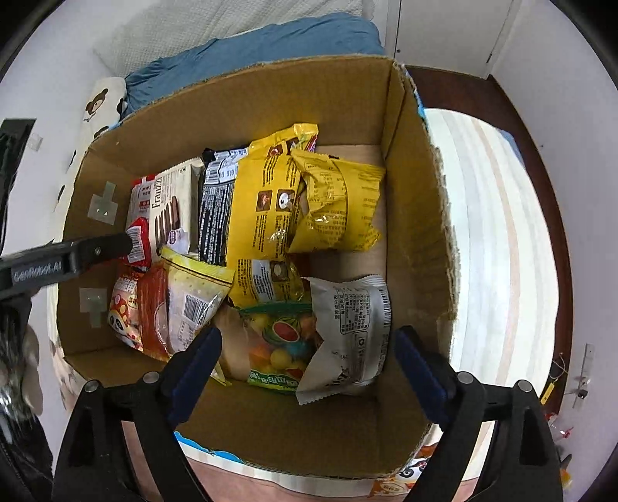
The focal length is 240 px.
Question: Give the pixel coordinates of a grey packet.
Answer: (347, 331)

